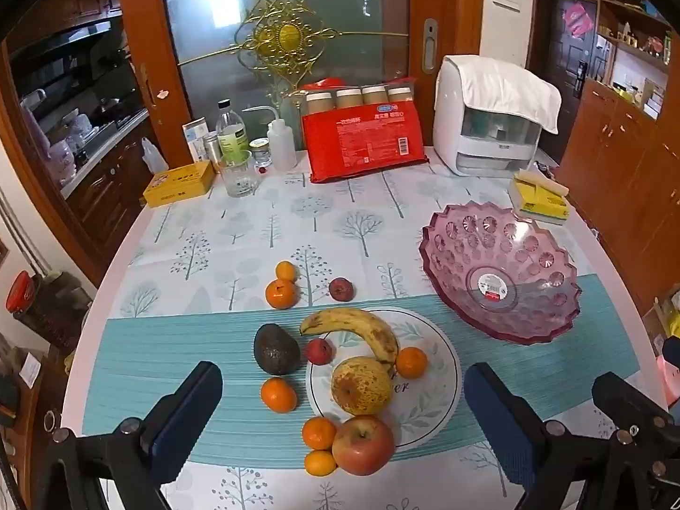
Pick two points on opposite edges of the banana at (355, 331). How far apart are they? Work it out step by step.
Physical size ~ 12.3 cm
Opposite edges: (313, 313), (398, 350)
Apparent size = sqrt((398 - 313)**2 + (350 - 313)**2) = 93 px
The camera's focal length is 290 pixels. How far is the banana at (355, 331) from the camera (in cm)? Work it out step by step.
Distance = focal length * physical size / apparent size = 290 * 12.3 / 93 = 38.4 cm
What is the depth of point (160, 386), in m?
0.348
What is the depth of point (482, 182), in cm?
62.2
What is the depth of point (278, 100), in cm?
65.1
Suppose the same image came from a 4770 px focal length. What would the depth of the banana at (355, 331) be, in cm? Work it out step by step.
Distance = focal length * physical size / apparent size = 4770 * 12.3 / 93 = 630.9 cm
